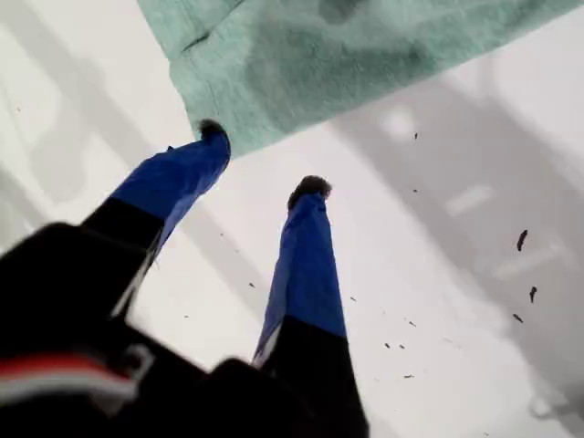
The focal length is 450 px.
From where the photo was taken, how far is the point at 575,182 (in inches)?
6.68

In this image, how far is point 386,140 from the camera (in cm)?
19.6

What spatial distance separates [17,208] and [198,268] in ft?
0.60

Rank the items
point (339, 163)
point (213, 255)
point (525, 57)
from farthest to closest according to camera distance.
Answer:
point (213, 255)
point (339, 163)
point (525, 57)

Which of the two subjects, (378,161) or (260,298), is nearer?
(378,161)

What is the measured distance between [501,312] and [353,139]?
0.11 m

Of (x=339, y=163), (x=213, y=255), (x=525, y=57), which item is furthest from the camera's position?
(x=213, y=255)

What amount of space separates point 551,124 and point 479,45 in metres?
0.04

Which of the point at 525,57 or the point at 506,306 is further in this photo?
the point at 506,306

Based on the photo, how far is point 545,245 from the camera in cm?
18.9

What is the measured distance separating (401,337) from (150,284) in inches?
7.78

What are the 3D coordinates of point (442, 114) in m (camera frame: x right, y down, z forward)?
(0.061, -0.042, 0.179)

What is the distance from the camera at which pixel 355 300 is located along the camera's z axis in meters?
0.26

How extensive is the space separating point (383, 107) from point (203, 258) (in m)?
0.17

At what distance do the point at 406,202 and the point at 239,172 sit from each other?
0.09 metres

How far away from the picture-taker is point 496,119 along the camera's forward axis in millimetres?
171

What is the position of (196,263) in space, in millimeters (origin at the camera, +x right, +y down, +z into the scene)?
(-65, 31, 311)

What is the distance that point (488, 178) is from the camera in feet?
0.61

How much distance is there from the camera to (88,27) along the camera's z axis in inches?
9.17

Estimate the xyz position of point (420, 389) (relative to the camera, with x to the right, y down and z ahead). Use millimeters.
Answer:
(80, 104, 276)

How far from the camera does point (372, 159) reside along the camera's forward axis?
0.20 meters

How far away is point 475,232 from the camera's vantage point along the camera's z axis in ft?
0.66

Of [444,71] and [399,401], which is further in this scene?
[399,401]
